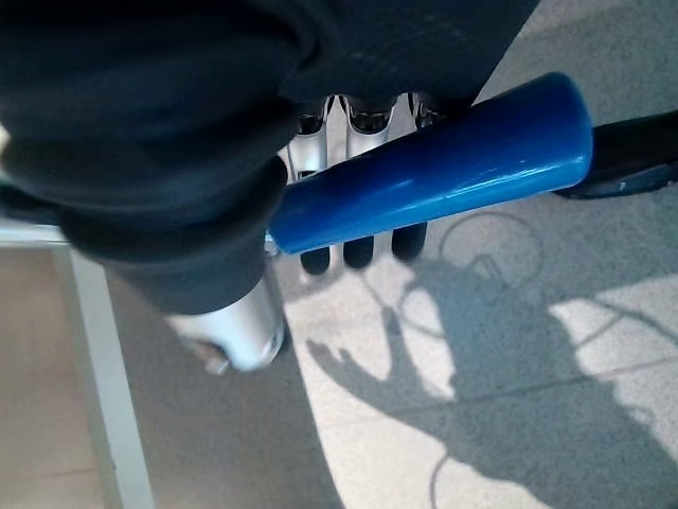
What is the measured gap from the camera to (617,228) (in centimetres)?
34.8

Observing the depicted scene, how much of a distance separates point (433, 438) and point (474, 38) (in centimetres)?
44.2

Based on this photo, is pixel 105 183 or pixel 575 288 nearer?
pixel 105 183

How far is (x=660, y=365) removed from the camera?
348 millimetres

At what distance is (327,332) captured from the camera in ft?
1.493

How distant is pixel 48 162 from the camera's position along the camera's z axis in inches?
2.82

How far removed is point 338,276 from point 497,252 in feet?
0.628

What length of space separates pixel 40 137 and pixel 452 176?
0.321 ft

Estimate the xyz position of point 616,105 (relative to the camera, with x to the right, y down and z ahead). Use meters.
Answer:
(0.296, -0.167, 0.336)

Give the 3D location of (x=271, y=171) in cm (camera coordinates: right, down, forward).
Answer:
(-1.2, -2.4, 8.1)

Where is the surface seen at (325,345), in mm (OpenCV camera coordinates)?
(4, 102, 456)

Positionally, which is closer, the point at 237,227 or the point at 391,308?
the point at 237,227

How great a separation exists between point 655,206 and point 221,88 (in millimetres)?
456

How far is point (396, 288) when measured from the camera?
0.423 m

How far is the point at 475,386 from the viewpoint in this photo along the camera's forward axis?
1.310 ft

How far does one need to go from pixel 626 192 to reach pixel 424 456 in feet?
1.211

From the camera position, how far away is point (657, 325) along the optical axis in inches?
13.66

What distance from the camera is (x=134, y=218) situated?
8.1 cm

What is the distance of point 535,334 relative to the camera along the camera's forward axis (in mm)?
378

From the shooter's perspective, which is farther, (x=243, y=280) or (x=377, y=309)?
(x=377, y=309)

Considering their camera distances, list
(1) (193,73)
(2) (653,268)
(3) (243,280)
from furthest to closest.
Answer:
1. (2) (653,268)
2. (3) (243,280)
3. (1) (193,73)

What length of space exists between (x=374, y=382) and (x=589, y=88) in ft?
1.322

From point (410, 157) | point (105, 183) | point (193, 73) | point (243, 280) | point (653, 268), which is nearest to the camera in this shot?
point (193, 73)
